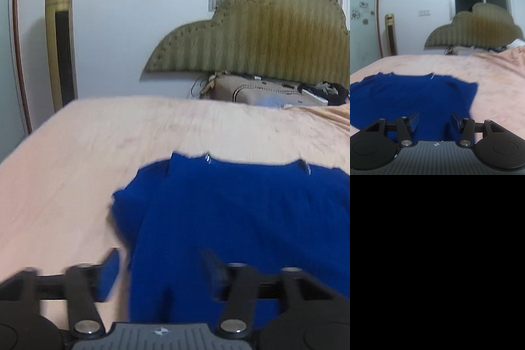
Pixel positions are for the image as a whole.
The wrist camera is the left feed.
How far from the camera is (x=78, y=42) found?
1.194 metres

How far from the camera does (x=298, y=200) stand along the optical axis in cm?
32.4

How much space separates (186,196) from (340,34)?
6.676 ft

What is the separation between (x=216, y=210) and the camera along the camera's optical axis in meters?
0.292

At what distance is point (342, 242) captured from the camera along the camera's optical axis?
0.249m

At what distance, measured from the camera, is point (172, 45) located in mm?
1295

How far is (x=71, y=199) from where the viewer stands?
31.1 centimetres

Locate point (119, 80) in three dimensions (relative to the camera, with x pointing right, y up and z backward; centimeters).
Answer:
(-31.8, 55.7, -137.3)

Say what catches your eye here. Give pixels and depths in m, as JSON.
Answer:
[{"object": "headboard", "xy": [260, 36], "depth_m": 1.341}, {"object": "pink bedsheet", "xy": [37, 179], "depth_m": 0.344}]

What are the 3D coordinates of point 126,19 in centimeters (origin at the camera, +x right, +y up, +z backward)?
(-25.8, 88.1, -119.0)

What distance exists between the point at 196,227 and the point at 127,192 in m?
0.093

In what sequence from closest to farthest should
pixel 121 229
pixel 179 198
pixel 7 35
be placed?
pixel 121 229 → pixel 179 198 → pixel 7 35

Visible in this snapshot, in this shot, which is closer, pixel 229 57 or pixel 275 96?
pixel 275 96

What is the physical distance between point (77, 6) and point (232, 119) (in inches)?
45.27

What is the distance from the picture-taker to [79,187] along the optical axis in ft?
1.099

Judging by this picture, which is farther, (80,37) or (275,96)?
(80,37)

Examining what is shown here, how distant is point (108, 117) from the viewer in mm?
574

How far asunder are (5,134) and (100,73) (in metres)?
0.633
